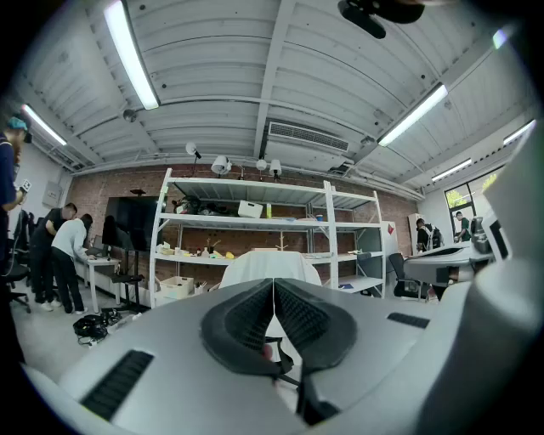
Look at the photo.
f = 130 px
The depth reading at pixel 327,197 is 1.51 m.
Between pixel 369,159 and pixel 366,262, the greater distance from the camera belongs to pixel 369,159.
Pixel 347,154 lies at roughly 2.15 m from the camera.
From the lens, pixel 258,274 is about 0.54 m away.
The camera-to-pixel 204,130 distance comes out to 1.65 m.
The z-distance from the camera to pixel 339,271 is 2.00 m.
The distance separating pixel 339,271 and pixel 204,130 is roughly 3.24 m.
